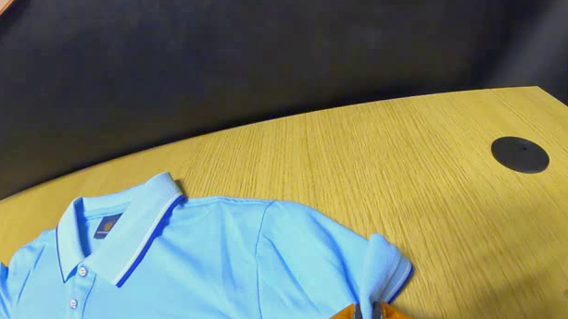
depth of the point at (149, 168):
297 mm.
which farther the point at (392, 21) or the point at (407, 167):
The point at (392, 21).
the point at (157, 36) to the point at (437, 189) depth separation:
73 mm.
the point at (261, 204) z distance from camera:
206 mm.
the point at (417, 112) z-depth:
267 mm.
